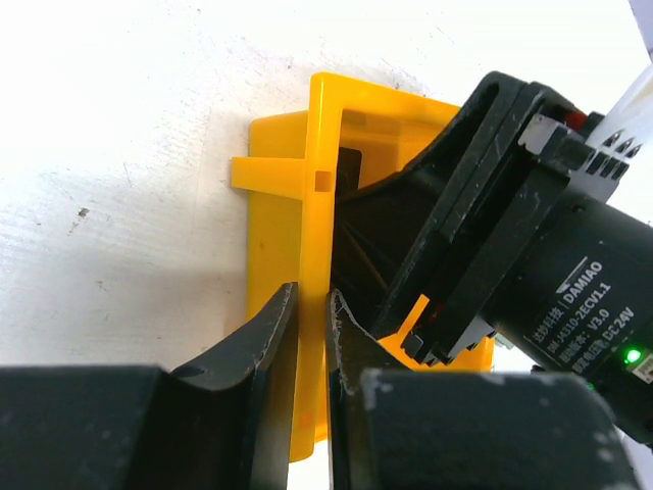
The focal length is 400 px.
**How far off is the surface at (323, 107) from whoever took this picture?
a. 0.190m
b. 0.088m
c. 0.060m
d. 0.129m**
d

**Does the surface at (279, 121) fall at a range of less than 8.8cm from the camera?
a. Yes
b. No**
b

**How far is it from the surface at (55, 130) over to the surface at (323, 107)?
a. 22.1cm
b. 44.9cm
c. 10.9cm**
c

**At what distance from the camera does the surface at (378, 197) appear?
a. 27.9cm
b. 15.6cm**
b

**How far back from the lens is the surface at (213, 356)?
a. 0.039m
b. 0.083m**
b

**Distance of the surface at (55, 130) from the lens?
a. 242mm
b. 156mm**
b

